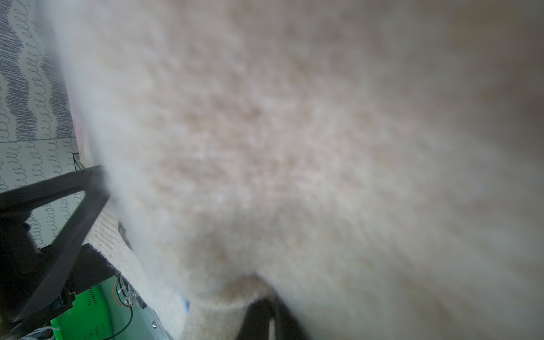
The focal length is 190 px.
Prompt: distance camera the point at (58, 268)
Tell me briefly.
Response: The point at (58, 268) has a depth from the camera of 99 mm.

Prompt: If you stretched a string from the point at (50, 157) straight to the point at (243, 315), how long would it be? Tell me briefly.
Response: The point at (50, 157) and the point at (243, 315) sit about 627 mm from each other.

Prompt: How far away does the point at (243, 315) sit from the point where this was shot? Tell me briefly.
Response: The distance between the lens and the point at (243, 315) is 79 mm.

